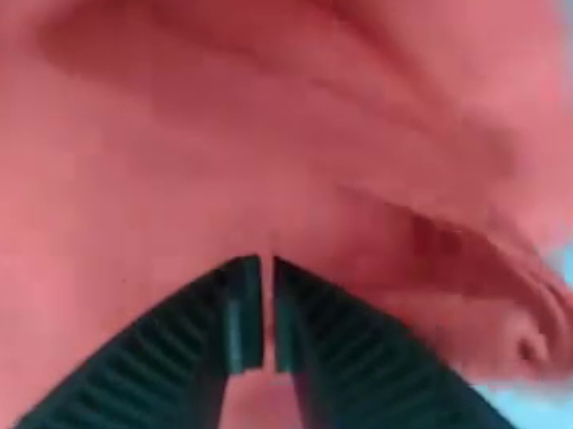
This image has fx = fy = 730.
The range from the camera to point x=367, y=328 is 11.2cm.
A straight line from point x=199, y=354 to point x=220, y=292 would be 1.7cm long.
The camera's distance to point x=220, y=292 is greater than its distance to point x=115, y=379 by 2.3cm.
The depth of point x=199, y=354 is 10.9cm.
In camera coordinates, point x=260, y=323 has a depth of 12.8cm.
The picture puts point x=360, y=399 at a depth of 9.7cm.
